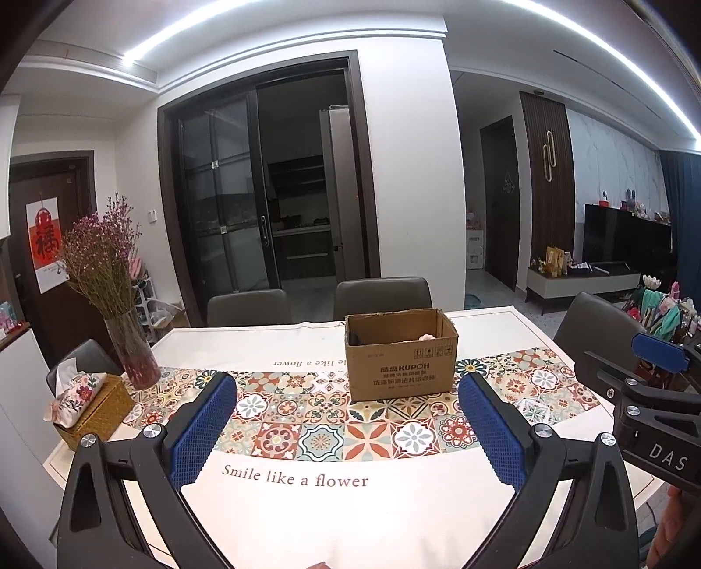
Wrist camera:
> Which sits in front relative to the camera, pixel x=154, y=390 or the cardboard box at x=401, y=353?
The cardboard box at x=401, y=353.
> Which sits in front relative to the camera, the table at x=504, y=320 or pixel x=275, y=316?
The table at x=504, y=320.
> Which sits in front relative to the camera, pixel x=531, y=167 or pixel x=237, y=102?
Pixel x=237, y=102.
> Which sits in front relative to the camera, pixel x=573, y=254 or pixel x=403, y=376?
Pixel x=403, y=376.
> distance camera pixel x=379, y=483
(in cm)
About 37.3 centimeters.
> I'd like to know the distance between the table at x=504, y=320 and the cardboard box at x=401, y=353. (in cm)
About 54.1 centimeters.
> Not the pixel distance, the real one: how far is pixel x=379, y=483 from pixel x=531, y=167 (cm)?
About 292.1 centimeters.
